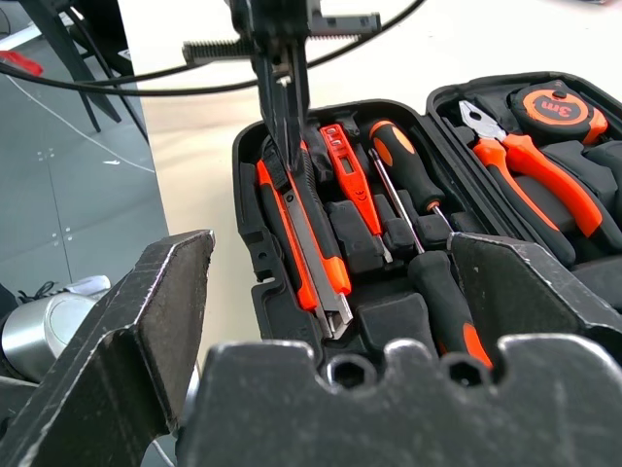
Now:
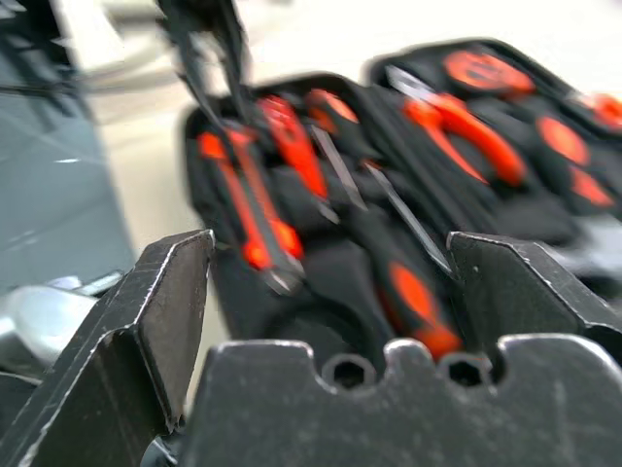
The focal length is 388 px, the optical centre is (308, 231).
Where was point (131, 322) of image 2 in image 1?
on the gripper
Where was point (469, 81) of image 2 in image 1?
[543, 119]
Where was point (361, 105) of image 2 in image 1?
[423, 138]
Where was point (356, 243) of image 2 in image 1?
[415, 291]
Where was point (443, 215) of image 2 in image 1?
hidden
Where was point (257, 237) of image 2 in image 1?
[306, 274]
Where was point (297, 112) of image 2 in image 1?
[355, 140]
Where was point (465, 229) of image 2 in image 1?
hidden
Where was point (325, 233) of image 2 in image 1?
[381, 276]
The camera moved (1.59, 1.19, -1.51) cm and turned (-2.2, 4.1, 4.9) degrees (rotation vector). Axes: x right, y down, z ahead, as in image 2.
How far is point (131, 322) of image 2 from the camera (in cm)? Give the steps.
Match in image 1: it moves with the camera, so can't triangulate
Depth ≈ 5.8 cm
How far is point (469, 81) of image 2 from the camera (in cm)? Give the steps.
Match in image 1: (543, 119)
Lens distortion: small
Without the rotation = (543, 119) rotated by (2.2, -4.1, -4.9) degrees = (499, 89)
Parallax in x = 499 − 469 = 30 px
Pixels from centre = 499 − 308 = 191 px
Depth = (focal length × move right − pixels from centre × move ahead) / parallax = (388 × 1.59 − 191 × (-1.51)) / 30 = (616.92 − (-288.41)) / 30 = 905.33 / 30 = 30.2 cm
